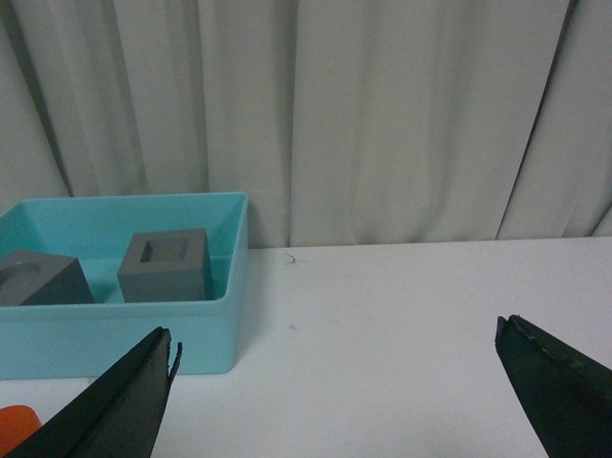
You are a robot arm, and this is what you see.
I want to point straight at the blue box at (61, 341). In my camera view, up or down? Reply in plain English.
As shown by the wrist cam, the gripper reaches the blue box at (61, 341) in aim by moving down.
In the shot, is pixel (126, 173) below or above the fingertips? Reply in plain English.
In the shot, pixel (126, 173) is above the fingertips.
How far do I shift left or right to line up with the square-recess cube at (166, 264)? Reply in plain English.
The side offset from the fingertips to the square-recess cube at (166, 264) works out to 0.139 m left.
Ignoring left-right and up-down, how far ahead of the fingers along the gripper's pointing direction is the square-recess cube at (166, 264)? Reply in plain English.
Counting only the direction the gripper points, the square-recess cube at (166, 264) is ahead of the jaw tips by 0.291 m.
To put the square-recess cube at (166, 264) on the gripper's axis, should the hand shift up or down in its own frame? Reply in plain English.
In the gripper frame, pointing straight at the square-recess cube at (166, 264) requires the gripper to move down.
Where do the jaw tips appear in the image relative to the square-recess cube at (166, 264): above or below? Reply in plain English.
In the image, the jaw tips are below the square-recess cube at (166, 264).
